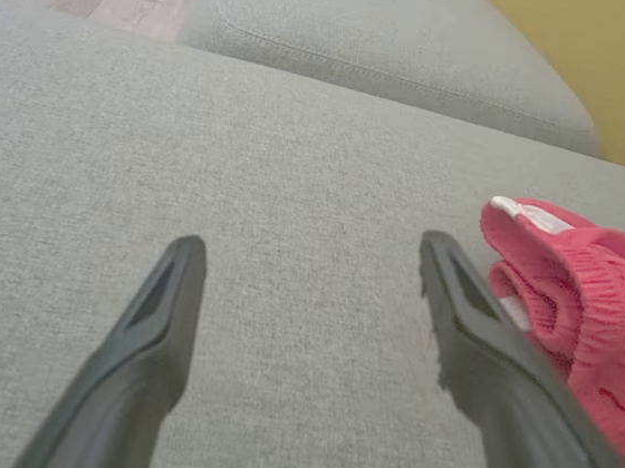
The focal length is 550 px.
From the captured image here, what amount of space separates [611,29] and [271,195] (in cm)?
75.4

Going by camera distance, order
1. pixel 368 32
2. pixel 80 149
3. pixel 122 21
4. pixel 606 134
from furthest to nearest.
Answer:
pixel 122 21 > pixel 606 134 > pixel 368 32 > pixel 80 149

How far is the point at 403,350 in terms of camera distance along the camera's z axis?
236mm

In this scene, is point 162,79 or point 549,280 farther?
point 162,79

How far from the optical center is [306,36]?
0.611 metres

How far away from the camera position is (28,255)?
21.5cm

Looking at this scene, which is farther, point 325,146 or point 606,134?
point 606,134

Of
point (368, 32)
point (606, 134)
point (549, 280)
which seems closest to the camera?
point (549, 280)

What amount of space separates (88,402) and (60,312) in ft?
0.478

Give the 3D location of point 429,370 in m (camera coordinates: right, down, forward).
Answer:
(0.049, 0.057, 0.232)

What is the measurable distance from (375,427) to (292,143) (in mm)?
185

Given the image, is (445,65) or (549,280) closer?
(549,280)

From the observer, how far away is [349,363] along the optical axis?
0.223 metres

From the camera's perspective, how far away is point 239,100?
1.203 ft

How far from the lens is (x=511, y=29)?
0.900 m

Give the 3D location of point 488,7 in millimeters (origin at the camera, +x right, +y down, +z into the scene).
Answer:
(327, -423, 989)

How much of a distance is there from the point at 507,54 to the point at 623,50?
174 mm

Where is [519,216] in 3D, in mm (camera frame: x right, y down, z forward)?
(97, -8, 255)

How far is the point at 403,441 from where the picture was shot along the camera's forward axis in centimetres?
20.6

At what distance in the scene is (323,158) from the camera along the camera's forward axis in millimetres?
332

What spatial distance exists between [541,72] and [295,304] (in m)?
0.671

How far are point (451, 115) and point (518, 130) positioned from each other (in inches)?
3.67

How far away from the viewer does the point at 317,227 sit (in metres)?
0.278
